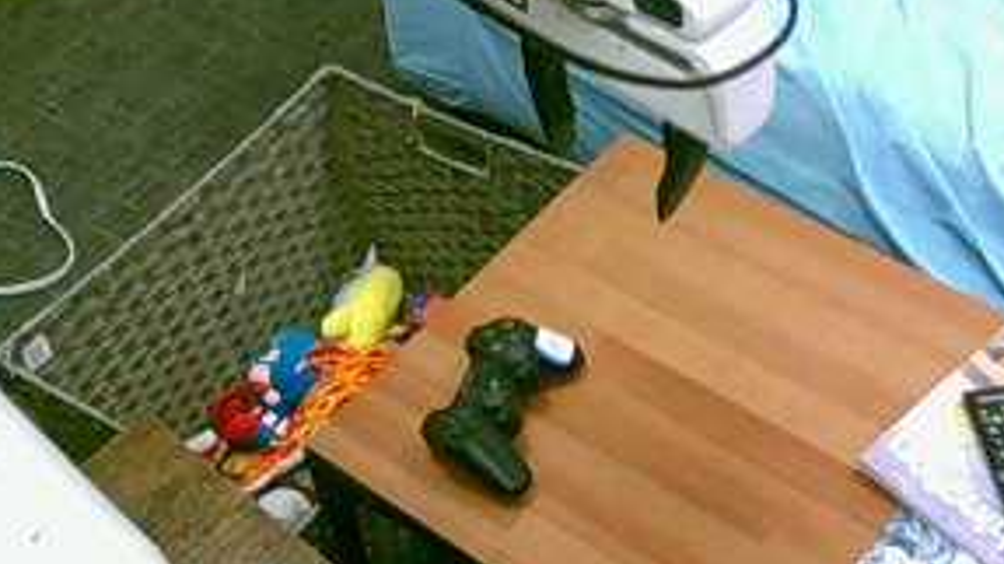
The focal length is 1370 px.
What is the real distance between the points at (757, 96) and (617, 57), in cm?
8.4
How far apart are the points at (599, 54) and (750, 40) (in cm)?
10.0
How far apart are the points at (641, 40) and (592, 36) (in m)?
0.036
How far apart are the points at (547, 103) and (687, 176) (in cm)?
10.2
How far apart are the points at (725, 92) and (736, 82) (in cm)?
0.7
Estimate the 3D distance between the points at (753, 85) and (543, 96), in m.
0.172
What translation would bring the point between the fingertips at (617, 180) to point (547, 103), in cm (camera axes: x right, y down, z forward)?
-4.3, -4.7, -1.6
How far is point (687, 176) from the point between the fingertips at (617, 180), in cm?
6.6
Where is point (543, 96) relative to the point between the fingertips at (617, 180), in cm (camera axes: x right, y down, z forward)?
-4.5, -5.1, -1.8
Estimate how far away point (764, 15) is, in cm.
70.3
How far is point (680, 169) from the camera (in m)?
0.789
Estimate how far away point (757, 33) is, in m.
0.700
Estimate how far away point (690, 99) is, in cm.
72.9
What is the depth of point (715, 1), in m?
0.669
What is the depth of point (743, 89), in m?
0.705
